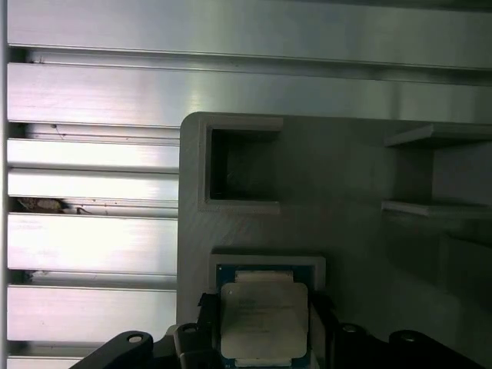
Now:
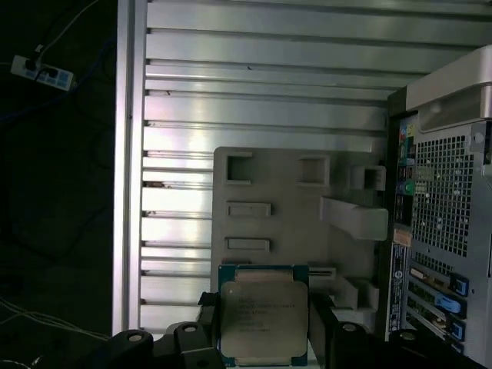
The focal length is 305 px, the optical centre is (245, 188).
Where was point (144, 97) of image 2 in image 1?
out of view
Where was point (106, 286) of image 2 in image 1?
hidden
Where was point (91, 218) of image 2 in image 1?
hidden
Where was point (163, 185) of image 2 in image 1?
[65, 206]
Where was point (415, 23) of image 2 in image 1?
out of view
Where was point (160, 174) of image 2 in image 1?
[56, 182]
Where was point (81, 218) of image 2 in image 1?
hidden
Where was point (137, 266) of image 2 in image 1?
out of view
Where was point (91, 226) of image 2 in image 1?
hidden
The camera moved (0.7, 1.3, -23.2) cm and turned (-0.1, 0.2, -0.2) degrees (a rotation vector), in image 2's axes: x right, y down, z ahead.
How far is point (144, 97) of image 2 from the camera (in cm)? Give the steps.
Same point in image 1: out of view, so can't triangulate
Depth ~ 39.6 cm
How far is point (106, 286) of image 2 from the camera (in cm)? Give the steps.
Same point in image 1: hidden, so can't triangulate
Depth ~ 122.5 cm
